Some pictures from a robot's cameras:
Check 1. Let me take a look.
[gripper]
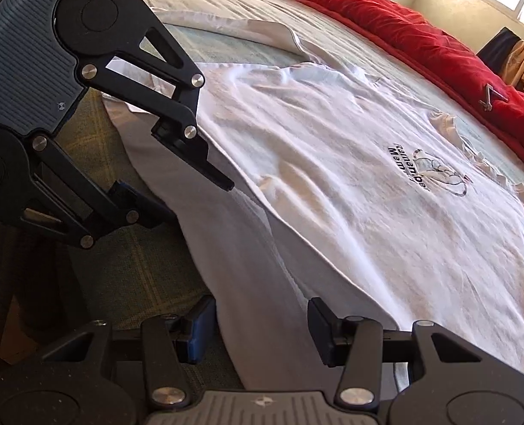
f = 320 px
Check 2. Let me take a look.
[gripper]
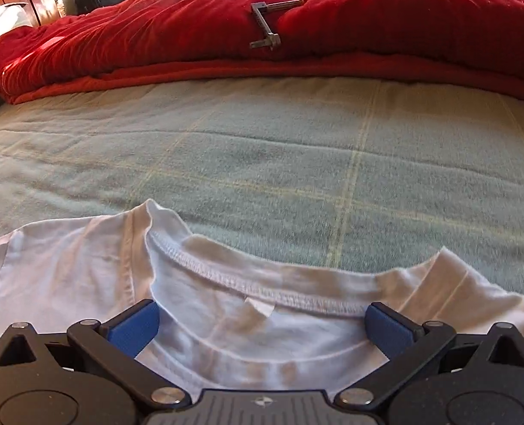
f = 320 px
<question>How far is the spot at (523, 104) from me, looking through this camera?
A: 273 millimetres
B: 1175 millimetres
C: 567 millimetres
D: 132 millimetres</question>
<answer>A: 273 millimetres</answer>
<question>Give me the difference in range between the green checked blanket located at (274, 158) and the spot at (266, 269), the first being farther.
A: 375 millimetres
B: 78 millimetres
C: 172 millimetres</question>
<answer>B: 78 millimetres</answer>
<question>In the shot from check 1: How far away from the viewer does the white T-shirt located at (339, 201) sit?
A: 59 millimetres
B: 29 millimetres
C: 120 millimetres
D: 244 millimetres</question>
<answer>D: 244 millimetres</answer>
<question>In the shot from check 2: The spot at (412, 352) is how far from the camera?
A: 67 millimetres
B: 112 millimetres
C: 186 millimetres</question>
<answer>A: 67 millimetres</answer>
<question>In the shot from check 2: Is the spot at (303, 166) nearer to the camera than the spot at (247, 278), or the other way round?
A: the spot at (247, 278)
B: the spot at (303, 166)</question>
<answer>A: the spot at (247, 278)</answer>
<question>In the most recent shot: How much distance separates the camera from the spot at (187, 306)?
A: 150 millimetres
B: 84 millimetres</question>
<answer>A: 150 millimetres</answer>
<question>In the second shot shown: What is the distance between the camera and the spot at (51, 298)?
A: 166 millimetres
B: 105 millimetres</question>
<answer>A: 166 millimetres</answer>
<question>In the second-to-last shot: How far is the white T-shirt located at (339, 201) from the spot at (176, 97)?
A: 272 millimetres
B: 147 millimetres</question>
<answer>B: 147 millimetres</answer>
